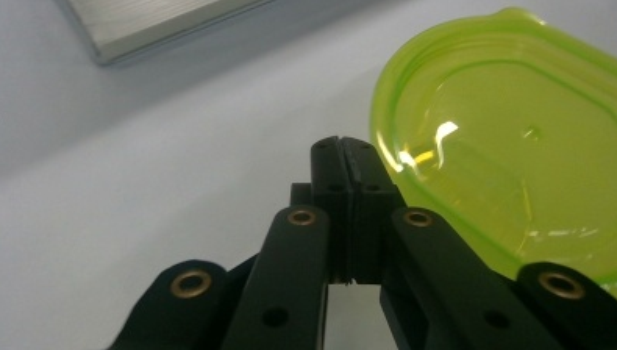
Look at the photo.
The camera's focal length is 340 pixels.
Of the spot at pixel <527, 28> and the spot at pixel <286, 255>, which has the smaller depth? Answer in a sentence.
The spot at pixel <286, 255> is in front.
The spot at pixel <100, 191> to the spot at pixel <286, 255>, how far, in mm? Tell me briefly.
Close to 128 mm.
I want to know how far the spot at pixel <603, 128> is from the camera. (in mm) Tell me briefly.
Approximately 170 mm.
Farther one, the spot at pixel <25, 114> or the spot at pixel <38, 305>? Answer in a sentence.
The spot at pixel <25, 114> is deeper.
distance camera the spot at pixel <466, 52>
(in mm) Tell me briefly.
Looks like 192 mm.
